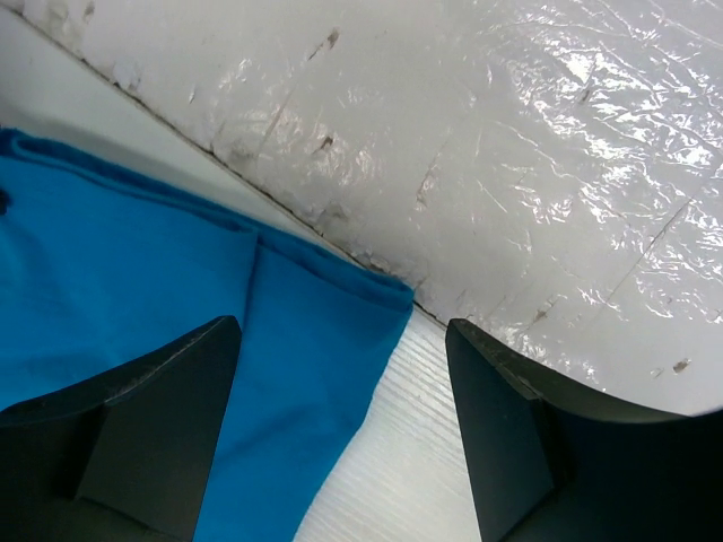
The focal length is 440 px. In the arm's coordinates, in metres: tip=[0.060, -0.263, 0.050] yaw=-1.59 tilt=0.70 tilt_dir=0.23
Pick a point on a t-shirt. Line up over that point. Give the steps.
T-shirt: at (170, 294)
Spot straight below the gripper: (356, 307)
Offset right in the image ≈ -0.086 m
Offset up in the image ≈ -0.001 m
Image right, in the arm's axes = (cos(yaw), sin(yaw)) = (cos(-1.59), sin(-1.59)) = (-0.019, -1.000)
Image up, in the arm's axes = (-sin(yaw), cos(yaw)) = (1.000, -0.019)
Move = offset right × image right + offset up × image up = -0.086 × (-0.019, -1.000) + (-0.001) × (1.000, -0.019) = (0.001, 0.086) m
Goal = tip + move = (0.060, -0.263) + (0.001, 0.086) = (0.061, -0.177) m
Distance to move = √(0.001² + 0.086²) = 0.086 m
Already lined up (within 0.02 m)? 0.086 ≥ 0.02, so no
